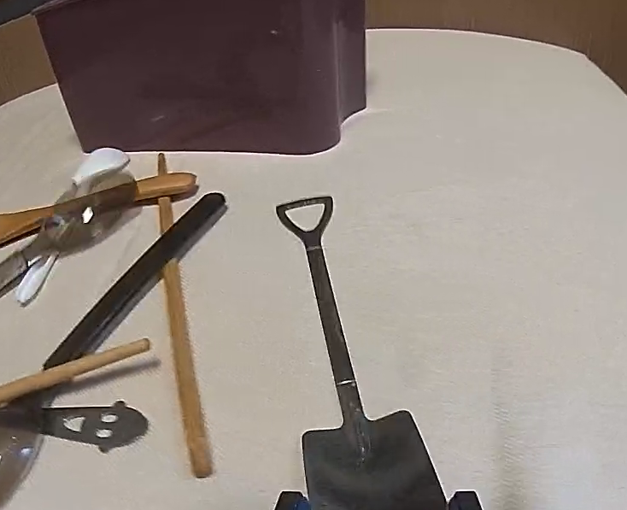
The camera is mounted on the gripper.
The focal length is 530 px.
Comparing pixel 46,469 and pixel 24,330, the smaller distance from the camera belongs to pixel 46,469.
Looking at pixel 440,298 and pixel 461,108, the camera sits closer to pixel 440,298.
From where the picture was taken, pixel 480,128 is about 0.278 m away.
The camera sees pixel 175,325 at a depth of 0.176 m.
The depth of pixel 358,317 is 0.171 m.
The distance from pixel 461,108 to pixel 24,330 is 0.257 m.
